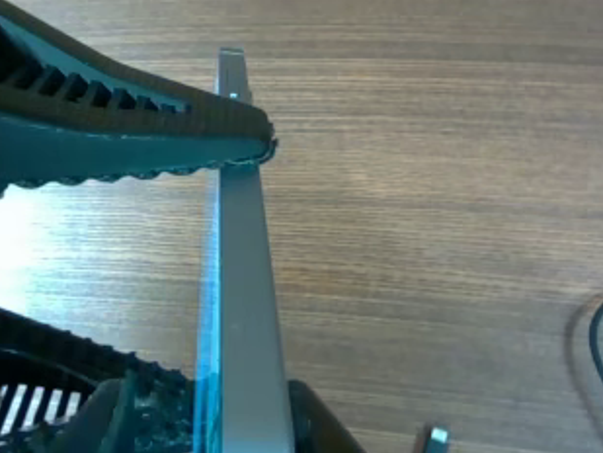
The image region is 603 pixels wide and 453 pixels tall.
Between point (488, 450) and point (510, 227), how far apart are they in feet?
0.426

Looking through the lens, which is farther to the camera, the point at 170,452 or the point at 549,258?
the point at 549,258

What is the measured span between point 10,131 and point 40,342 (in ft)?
0.304

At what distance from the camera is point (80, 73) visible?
0.124 m

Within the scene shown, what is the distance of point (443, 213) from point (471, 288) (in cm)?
4.7

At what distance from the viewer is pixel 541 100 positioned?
0.426 m

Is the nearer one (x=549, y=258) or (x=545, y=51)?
(x=549, y=258)

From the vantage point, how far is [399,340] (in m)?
0.397

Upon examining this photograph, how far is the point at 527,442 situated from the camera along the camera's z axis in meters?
0.387

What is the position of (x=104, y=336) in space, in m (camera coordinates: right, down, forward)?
(-0.126, 0.070, 0.394)

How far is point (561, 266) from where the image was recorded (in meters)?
0.406

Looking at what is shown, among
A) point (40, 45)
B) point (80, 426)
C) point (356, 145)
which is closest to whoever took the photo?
point (80, 426)

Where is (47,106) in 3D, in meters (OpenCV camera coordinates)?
(-0.043, -0.020, 0.101)

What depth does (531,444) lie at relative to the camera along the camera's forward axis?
0.387m

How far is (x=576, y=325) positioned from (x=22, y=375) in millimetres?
331

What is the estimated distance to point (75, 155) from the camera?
101mm

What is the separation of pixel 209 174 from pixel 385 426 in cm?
18.4

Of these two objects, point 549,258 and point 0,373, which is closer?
point 0,373

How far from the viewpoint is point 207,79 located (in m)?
0.429

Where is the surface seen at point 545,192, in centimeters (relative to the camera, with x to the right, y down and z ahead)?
(14.7, -2.2, 41.5)

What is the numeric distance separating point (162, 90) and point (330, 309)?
0.289m

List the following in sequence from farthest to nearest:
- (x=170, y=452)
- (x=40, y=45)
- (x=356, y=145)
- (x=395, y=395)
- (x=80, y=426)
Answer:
(x=356, y=145) > (x=395, y=395) > (x=170, y=452) > (x=40, y=45) > (x=80, y=426)

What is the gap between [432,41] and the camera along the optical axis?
1.425ft
